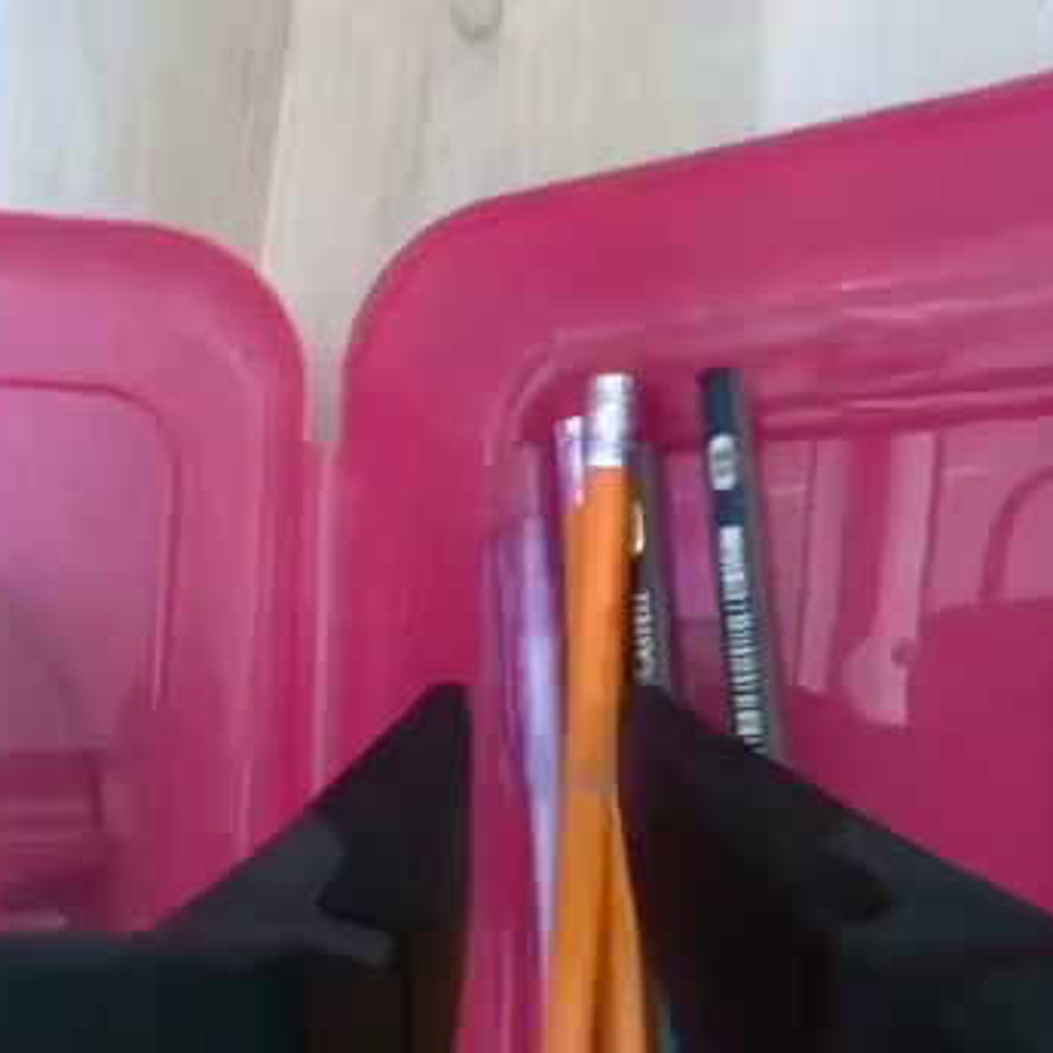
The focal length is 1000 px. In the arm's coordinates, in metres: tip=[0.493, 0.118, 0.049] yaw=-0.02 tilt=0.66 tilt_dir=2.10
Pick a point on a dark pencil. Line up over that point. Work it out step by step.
Dark pencil: pixel (733, 583)
Where the gripper would land: (639, 740)
Error right in the picture ≈ 0.016 m
Error up in the picture ≈ 0.021 m
Picture right, in the arm's axes = (cos(yaw), sin(yaw)) = (cos(-0.02), sin(-0.02)) = (1.000, -0.020)
Picture up, in the arm's axes = (-sin(yaw), cos(yaw)) = (0.020, 1.000)
Move = error right × picture right + error up × picture up = 0.016 × (1.000, -0.020) + 0.021 × (0.020, 1.000) = (0.016, 0.021) m
Goal = tip + move = (0.493, 0.118) + (0.016, 0.021) = (0.509, 0.139) m
Distance to move = √(0.016² + 0.021²) = 0.026 m
Lined up before moving (within 0.02 m)? 0.026 ≥ 0.02, so no
